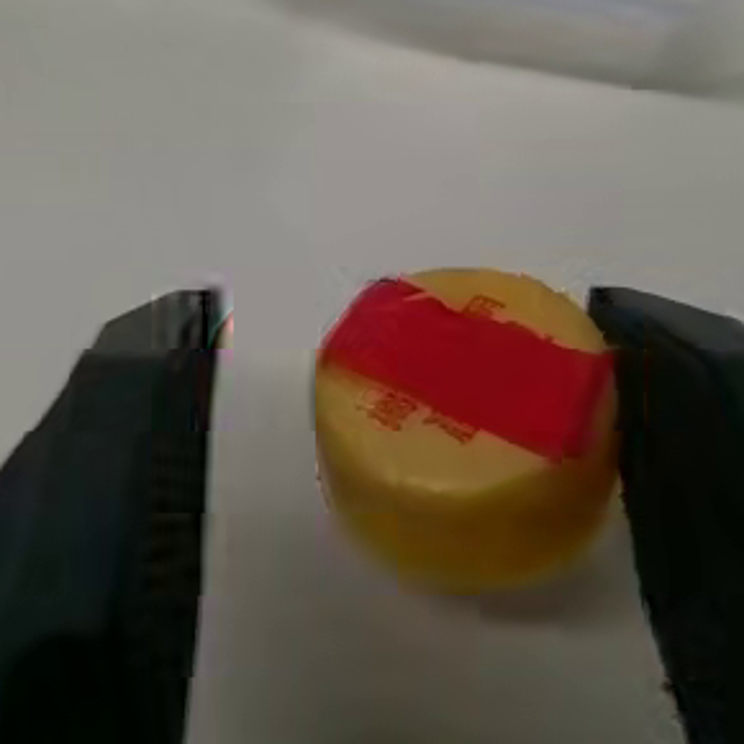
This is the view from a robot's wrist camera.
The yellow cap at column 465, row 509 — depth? 85 mm
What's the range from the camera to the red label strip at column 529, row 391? 89 mm
